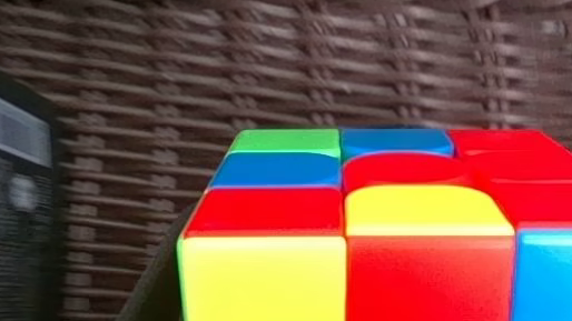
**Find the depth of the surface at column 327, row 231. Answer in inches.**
3.4in

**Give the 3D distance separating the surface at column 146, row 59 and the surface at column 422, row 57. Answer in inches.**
2.9in

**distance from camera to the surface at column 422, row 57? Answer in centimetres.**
18.8cm

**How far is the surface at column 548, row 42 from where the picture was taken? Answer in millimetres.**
184mm

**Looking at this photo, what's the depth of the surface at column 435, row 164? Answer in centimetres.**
11.2cm

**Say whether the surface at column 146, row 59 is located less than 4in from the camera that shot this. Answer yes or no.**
no

